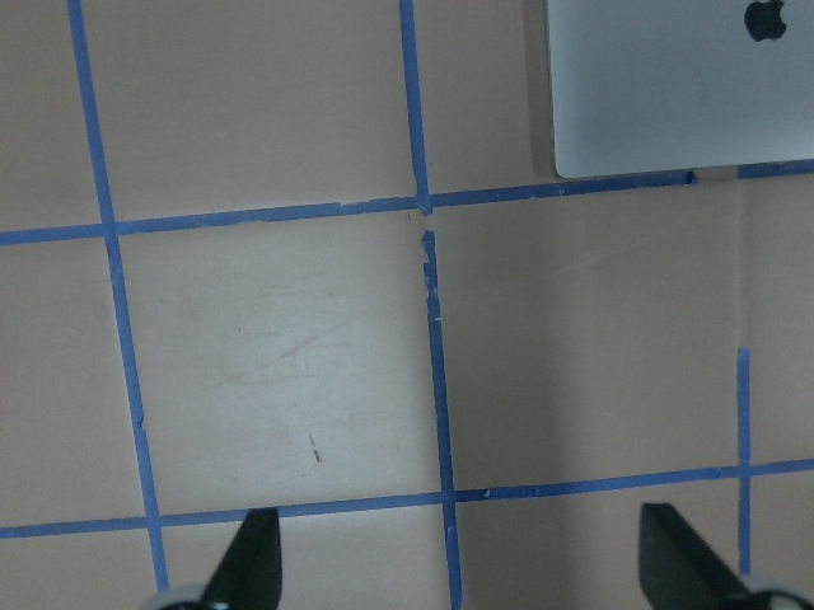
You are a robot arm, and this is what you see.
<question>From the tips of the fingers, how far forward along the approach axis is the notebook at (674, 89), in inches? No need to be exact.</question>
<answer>11 in.</answer>
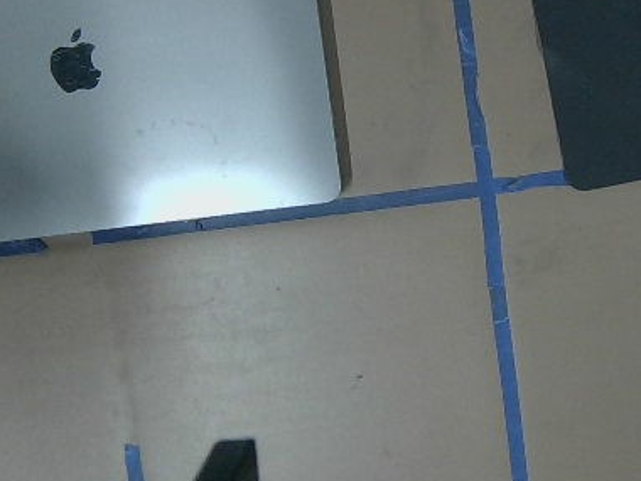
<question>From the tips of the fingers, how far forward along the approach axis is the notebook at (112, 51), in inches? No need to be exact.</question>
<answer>13 in.</answer>
